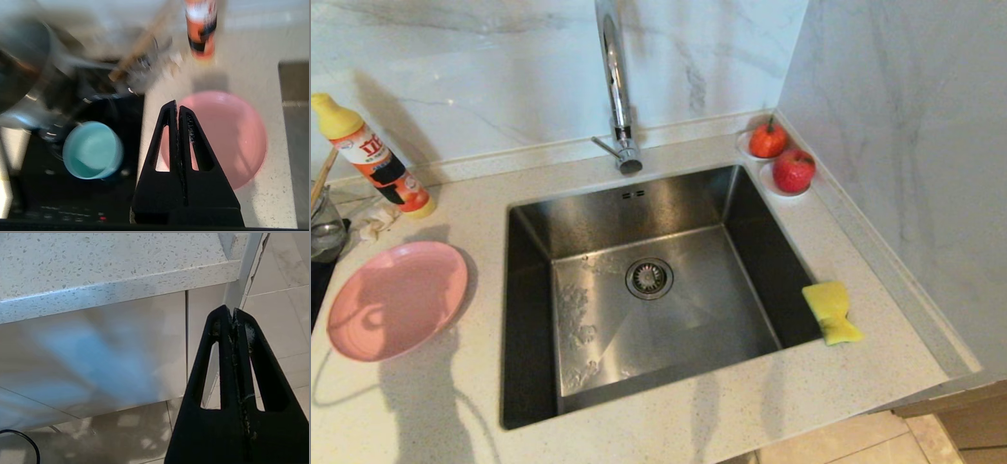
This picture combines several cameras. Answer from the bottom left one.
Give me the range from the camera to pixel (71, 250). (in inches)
In this image, the depth of pixel (71, 250) is roughly 12.3in.
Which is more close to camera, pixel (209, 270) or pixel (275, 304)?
When pixel (209, 270) and pixel (275, 304) are compared by distance to the camera, the closer is pixel (209, 270).
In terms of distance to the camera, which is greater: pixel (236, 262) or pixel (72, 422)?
Of pixel (236, 262) and pixel (72, 422), the more distant from the viewpoint is pixel (72, 422).
